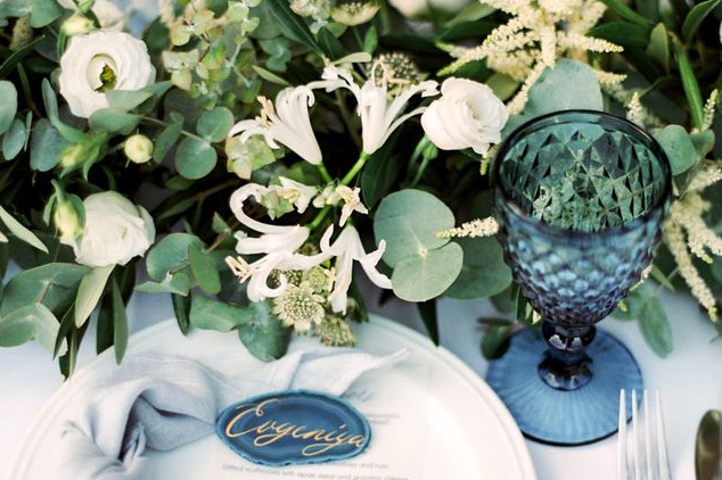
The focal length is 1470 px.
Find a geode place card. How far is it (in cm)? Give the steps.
Pixel: (294, 429)
Opposite edges: (215, 427), (369, 430)
Span in the image = √((369 − 215)² + (430 − 427)²) = 154 px
Physical span ≈ 7.6 cm
Depth = focal length × physical span / span in the image = 1470 × 7.6 / 154 = 72.5 cm
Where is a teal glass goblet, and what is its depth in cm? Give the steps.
Pixel: (574, 265)
Opposite edges: (558, 443), (588, 110)
Span in the image = √((588 − 558)² + (443 − 110)²) = 334 px
Physical span ≈ 15.9 cm
Depth = focal length × physical span / span in the image = 1470 × 15.9 / 334 = 70.0 cm
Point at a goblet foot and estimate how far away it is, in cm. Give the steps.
Pixel: (560, 404)
Opposite edges: (489, 385), (639, 390)
Span in the image = √((639 − 489)² + (390 − 385)²) = 150 px
Physical span ≈ 7.8 cm
Depth = focal length × physical span / span in the image = 1470 × 7.8 / 150 = 76.4 cm
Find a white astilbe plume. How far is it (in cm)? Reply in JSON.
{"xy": [535, 5], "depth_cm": 75.7}
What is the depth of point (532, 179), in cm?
70.7
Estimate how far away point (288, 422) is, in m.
0.735
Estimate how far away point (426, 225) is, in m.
0.720
